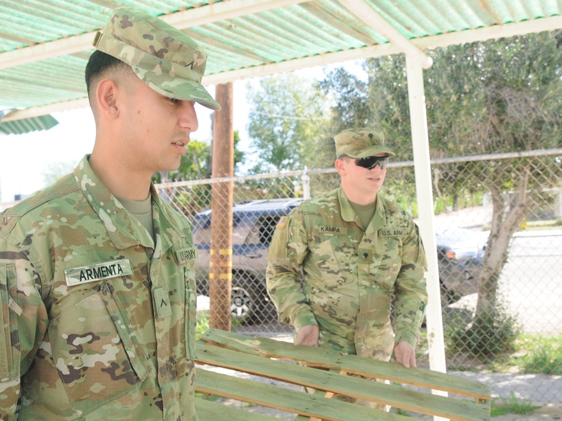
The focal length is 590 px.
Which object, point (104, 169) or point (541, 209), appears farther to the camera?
point (541, 209)

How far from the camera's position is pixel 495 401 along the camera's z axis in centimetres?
547

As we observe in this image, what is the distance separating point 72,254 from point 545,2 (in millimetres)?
3181

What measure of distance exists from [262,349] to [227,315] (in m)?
4.05

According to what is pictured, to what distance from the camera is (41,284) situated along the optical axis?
1.28 m

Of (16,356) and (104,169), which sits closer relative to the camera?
(16,356)

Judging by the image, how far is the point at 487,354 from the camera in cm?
681

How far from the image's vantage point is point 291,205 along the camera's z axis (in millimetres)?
8014

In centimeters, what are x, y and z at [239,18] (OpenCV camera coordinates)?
(-25, -117, 363)

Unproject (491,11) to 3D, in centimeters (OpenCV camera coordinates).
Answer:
(124, -118, 355)

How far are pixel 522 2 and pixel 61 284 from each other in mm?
3157

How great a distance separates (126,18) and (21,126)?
4.34 metres

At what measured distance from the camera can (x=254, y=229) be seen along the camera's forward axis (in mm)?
8507

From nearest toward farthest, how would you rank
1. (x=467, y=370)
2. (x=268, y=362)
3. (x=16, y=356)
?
(x=16, y=356) → (x=268, y=362) → (x=467, y=370)

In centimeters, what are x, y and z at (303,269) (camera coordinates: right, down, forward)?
(13, 35, 353)

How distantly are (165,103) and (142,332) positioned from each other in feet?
1.86

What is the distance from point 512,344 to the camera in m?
6.84

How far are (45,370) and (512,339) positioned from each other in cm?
645

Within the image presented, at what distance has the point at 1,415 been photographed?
121 centimetres

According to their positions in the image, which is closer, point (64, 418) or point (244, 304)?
point (64, 418)

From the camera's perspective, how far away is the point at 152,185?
69.1 inches

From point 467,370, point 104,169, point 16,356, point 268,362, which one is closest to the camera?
point 16,356

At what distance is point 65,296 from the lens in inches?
51.8
